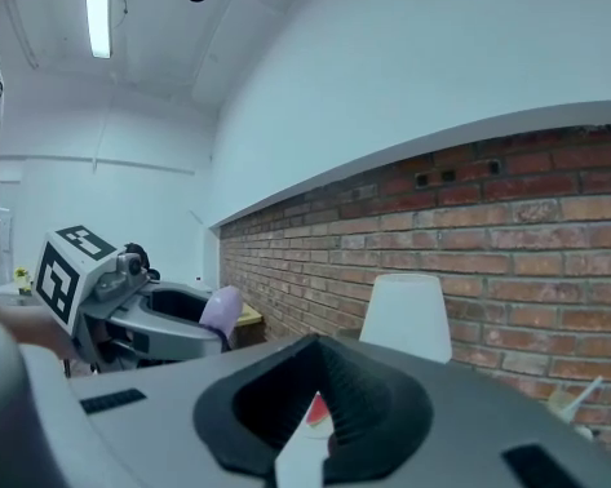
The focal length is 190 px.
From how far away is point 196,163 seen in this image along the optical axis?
2076 mm

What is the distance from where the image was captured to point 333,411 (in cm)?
9.0

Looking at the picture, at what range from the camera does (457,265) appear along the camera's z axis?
39.3cm

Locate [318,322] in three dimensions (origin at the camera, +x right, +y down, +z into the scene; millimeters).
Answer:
(51, 331, 792)

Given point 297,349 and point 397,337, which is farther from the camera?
point 397,337

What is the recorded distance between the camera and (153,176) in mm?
1763

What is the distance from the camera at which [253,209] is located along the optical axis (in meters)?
1.193

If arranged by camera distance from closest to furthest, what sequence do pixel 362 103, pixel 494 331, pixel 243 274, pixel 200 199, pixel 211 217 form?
1. pixel 494 331
2. pixel 362 103
3. pixel 243 274
4. pixel 211 217
5. pixel 200 199

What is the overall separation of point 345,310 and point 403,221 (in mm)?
376

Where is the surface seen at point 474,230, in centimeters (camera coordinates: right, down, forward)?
(39.8, -3.2, 36.3)

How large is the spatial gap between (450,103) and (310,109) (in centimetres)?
52.3

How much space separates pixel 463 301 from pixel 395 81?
0.587 meters

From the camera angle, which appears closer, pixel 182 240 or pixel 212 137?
pixel 182 240

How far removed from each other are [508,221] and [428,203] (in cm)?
20.7

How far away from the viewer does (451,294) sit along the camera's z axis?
0.400m

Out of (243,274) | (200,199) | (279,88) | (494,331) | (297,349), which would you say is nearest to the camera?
(297,349)

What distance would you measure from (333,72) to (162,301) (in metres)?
0.825

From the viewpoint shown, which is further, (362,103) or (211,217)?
(211,217)

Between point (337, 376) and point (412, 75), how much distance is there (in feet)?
1.972

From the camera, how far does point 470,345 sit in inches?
13.60

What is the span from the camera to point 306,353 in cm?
9.8

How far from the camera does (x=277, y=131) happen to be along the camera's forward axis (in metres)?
0.868

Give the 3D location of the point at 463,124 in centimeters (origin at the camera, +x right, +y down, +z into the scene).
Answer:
(30.2, -23.7, 27.3)
